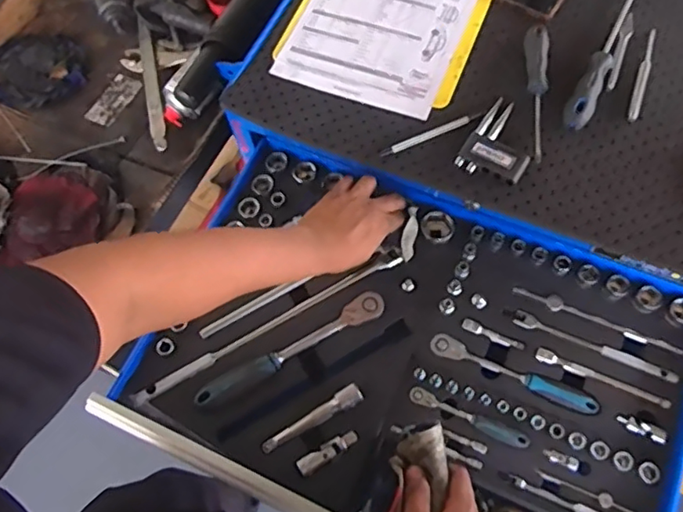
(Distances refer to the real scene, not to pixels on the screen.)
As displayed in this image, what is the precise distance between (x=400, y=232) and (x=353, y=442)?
9.81 inches

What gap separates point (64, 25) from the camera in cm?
100.2

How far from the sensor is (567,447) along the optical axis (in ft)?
1.970

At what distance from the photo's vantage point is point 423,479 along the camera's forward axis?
53.0 cm

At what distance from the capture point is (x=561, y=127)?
666 mm

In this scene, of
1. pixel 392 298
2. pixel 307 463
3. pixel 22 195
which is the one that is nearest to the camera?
pixel 307 463

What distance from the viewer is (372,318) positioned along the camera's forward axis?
26.54 inches

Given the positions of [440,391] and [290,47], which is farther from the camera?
[290,47]

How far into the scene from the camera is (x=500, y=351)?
65.1 centimetres

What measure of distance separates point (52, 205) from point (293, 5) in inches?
17.57

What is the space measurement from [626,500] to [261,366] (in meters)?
0.408

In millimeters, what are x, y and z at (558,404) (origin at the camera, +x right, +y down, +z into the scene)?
(236, 161, 620)

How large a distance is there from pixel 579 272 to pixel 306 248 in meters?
0.330

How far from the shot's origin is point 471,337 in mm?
662

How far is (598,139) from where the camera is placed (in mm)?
664

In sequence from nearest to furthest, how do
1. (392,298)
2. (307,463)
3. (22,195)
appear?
(307,463) → (392,298) → (22,195)

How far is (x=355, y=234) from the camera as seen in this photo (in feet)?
2.059

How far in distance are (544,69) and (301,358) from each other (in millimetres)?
447

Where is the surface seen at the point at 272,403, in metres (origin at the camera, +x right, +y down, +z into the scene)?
(-0.077, 0.166, 0.642)

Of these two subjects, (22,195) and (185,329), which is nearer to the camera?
(185,329)

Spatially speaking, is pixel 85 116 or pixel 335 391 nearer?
pixel 335 391

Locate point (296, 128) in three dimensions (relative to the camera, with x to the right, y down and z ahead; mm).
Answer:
(-55, -156, 700)

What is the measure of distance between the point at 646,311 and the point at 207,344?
0.516 m
